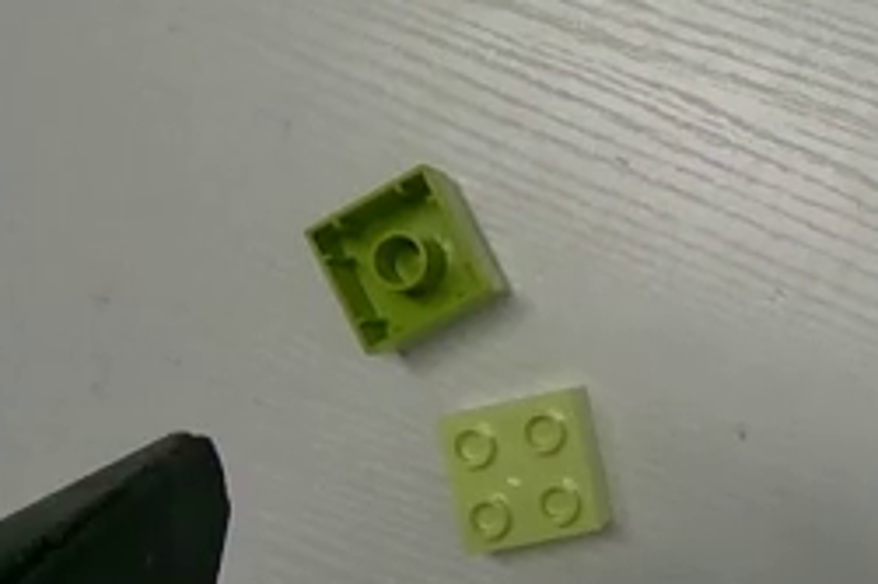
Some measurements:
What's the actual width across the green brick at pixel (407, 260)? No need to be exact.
4 centimeters wide.

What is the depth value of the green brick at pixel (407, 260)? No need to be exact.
About 31 centimeters from the camera.

